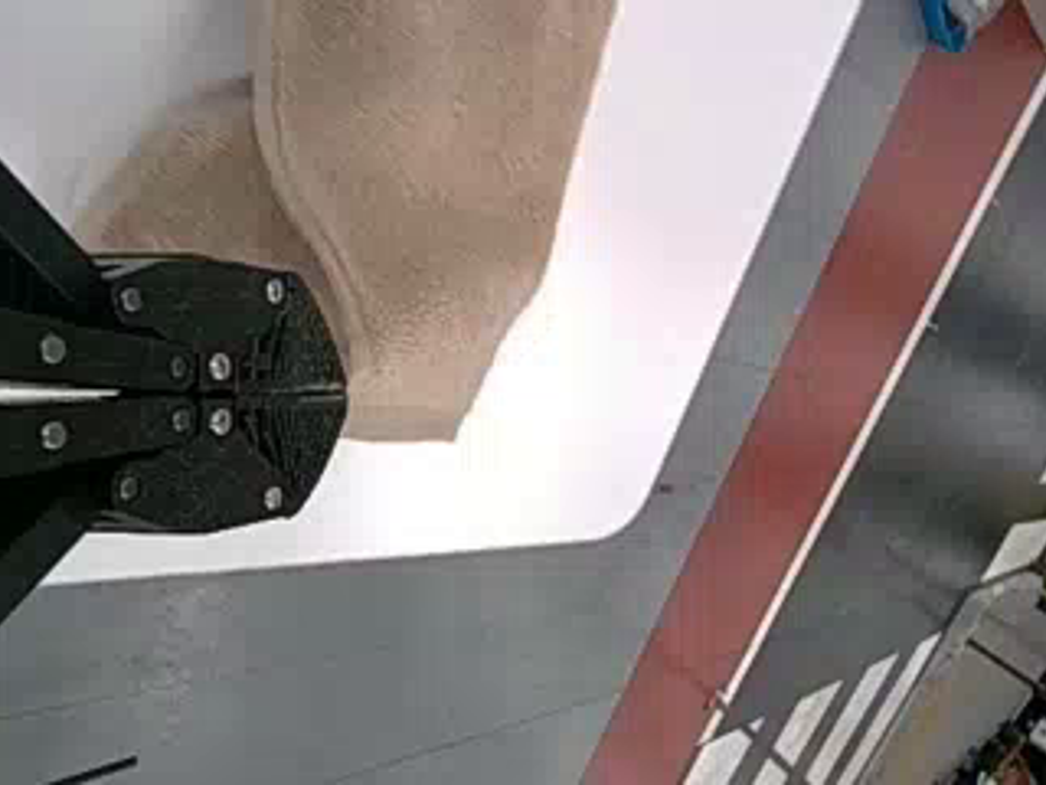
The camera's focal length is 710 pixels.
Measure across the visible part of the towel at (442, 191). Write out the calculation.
Real size ≈ 15.5 cm
Edges: (261, 59), (543, 265)
Size in the image = √((543 - 261)² + (265 - 59)²) = 349 px
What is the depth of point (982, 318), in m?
3.18
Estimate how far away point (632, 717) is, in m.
2.63
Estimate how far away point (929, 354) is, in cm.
297.3
